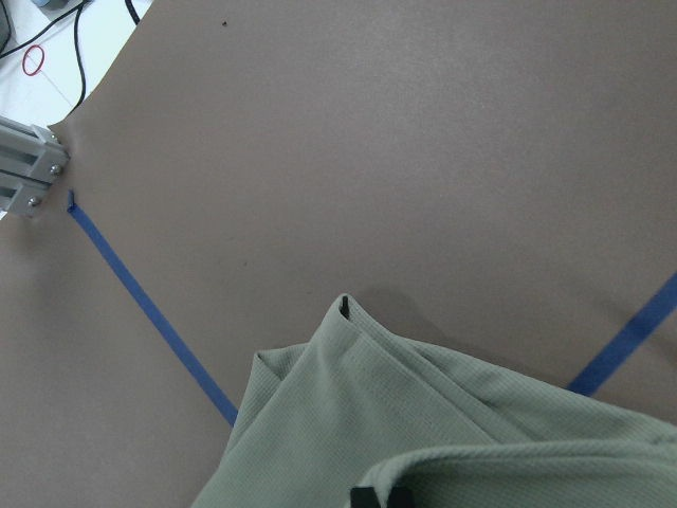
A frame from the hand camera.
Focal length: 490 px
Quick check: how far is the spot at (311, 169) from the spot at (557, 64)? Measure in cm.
~14.8 centimetres
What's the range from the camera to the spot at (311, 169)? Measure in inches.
I'd say 12.0 inches.
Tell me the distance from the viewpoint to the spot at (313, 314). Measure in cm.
It's 29.0 centimetres away.
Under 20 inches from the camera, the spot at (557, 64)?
yep
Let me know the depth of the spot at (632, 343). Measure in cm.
Somewhere near 22.2 centimetres.
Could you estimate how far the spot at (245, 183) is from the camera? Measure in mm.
It's about 326 millimetres away.
